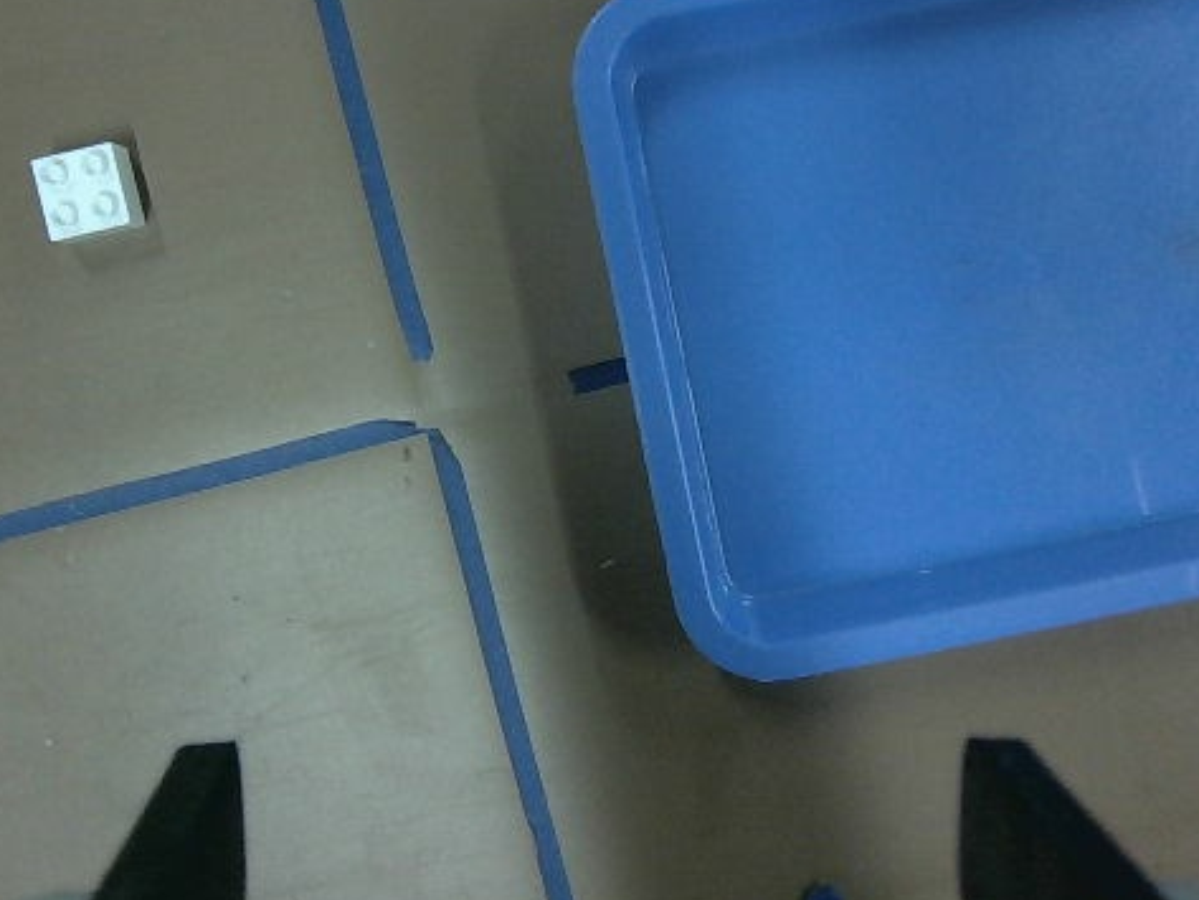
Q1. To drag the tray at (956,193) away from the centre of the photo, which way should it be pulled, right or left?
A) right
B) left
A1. A

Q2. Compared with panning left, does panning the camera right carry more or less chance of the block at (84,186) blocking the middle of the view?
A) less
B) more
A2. A

